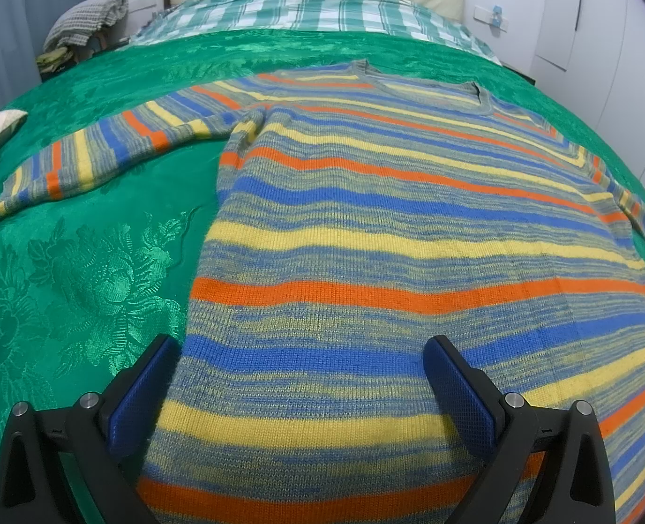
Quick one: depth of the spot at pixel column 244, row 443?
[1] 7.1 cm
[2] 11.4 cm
[1]

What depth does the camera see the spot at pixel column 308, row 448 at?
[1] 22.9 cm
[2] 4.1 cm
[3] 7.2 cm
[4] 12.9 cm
[3]

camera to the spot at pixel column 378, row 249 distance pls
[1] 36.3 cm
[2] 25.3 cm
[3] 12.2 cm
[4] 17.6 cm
[3]

